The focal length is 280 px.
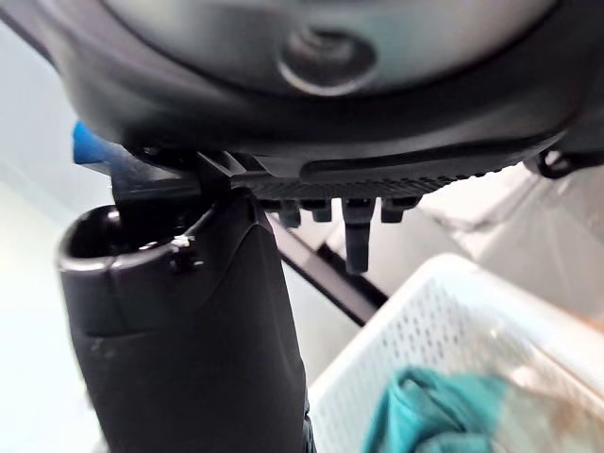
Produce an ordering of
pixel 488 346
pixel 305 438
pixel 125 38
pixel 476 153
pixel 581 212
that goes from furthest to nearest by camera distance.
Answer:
pixel 581 212 > pixel 488 346 > pixel 305 438 > pixel 476 153 > pixel 125 38

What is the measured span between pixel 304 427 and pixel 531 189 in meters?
0.54

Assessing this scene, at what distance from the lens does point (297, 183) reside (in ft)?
0.28

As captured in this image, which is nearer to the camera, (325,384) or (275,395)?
(275,395)

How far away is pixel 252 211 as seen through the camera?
0.07 metres

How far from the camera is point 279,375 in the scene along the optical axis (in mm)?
75

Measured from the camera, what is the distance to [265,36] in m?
0.04

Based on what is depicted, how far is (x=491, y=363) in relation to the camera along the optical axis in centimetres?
22.4

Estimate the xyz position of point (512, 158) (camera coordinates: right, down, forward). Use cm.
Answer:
(4.6, -1.6, 6.4)

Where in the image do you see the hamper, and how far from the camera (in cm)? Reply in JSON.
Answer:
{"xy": [444, 310], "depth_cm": 23.7}

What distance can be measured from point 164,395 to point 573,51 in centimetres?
9.4

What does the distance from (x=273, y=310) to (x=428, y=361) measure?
22.7 cm

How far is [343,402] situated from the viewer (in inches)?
9.96

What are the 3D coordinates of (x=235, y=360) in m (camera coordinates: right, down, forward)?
(-0.016, 0.028, 0.061)

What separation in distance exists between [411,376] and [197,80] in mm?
271

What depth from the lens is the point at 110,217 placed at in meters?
0.06

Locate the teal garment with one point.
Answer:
(425, 415)

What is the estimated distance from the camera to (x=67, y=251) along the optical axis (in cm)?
5.3

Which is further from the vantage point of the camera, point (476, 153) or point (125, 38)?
point (476, 153)
